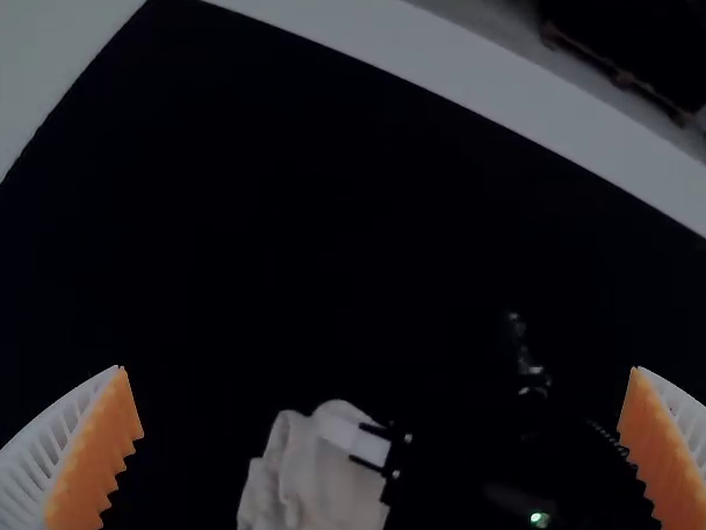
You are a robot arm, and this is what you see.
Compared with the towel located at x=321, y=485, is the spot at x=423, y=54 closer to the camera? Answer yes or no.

No.

